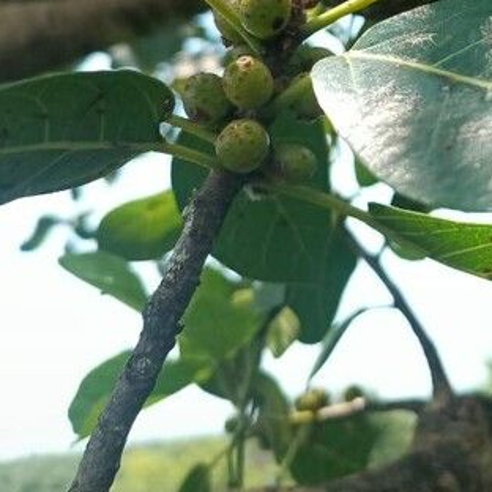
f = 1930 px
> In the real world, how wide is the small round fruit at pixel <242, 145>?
0.9 centimeters
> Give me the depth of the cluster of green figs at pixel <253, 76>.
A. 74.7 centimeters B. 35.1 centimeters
B
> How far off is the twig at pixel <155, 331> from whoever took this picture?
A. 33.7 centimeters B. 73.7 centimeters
A
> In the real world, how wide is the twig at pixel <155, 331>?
0.6 centimeters
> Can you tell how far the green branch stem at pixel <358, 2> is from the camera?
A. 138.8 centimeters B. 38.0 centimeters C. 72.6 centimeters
B
